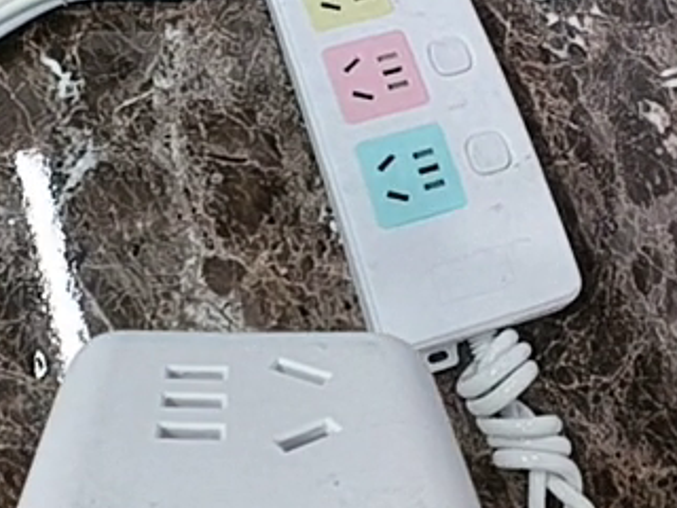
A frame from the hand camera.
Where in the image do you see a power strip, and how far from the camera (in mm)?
(375, 53), 273 mm
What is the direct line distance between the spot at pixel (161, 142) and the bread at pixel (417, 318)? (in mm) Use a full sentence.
I can't tell, because I don't see any bread.
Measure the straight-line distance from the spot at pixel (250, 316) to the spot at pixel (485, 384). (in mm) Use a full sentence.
The spot at pixel (250, 316) and the spot at pixel (485, 384) sit about 95 mm from each other.
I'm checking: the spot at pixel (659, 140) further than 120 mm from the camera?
Yes.
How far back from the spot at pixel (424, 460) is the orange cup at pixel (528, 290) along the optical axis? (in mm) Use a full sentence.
The camera can't see the orange cup from here.
